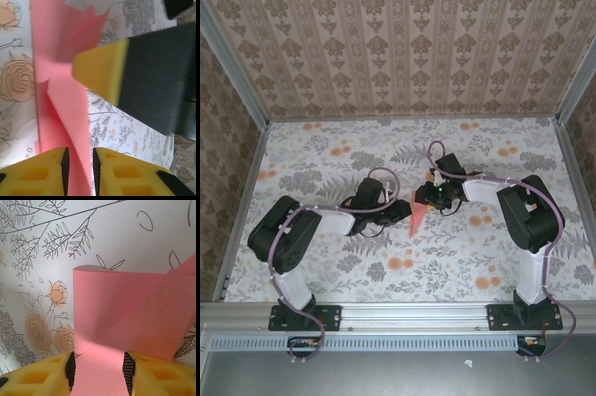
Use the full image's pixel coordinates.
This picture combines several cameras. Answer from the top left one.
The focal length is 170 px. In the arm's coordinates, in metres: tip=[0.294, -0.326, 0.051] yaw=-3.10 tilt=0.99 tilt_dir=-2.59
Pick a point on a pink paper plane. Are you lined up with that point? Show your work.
Pink paper plane: at (61, 102)
Spot straight below the gripper: (39, 142)
Error right in the image ≈ 0.022 m
Error up in the image ≈ 0.027 m
Image right, in the arm's axes = (cos(yaw), sin(yaw)) = (cos(-3.10), sin(-3.10)) = (-0.999, -0.042)
Image up, in the arm's axes = (-sin(yaw), cos(yaw)) = (0.042, -0.999)
Move = error right × image right + error up × image up = 0.022 × (-0.999, -0.042) + 0.027 × (0.042, -0.999) = (-0.021, -0.028) m
New position = tip + move = (0.294, -0.326) + (-0.021, -0.028) = (0.273, -0.354) m
Distance to move = √((-0.021)² + (-0.028)²) = 0.035 m
Lined up (within 0.02 m)? 0.035 ≥ 0.02, so no
